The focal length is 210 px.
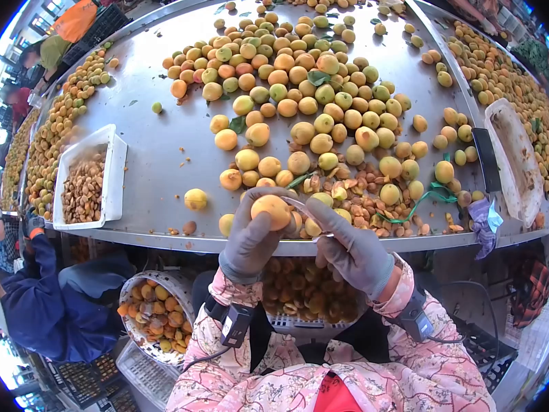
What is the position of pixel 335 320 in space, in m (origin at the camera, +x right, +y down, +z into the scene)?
(0.183, 0.345, 0.553)

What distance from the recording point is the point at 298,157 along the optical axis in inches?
15.22

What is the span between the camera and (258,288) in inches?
12.44

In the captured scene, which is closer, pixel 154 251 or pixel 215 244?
pixel 215 244

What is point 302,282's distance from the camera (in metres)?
0.611

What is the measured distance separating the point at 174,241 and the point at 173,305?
0.999ft

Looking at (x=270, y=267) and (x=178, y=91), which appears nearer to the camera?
(x=178, y=91)

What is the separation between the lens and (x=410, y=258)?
0.705 m

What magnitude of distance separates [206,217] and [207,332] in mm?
243

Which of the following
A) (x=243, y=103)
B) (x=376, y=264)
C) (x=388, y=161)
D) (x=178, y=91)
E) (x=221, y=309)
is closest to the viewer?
(x=376, y=264)

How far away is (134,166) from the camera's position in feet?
1.589

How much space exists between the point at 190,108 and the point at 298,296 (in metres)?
0.619

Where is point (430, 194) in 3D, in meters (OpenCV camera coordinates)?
(0.351, -0.027, 0.380)

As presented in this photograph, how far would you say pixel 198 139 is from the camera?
47.2cm

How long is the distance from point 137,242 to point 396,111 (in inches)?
25.62

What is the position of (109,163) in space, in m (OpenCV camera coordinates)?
(-0.406, -0.105, 0.393)

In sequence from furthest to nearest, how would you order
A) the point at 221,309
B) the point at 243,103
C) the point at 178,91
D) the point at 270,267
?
the point at 270,267, the point at 178,91, the point at 243,103, the point at 221,309

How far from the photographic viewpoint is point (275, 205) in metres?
0.256

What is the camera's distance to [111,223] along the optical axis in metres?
0.454

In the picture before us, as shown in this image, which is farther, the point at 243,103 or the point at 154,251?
the point at 154,251

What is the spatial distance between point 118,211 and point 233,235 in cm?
40.6

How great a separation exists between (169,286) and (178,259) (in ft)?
1.192

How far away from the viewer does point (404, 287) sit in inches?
8.65
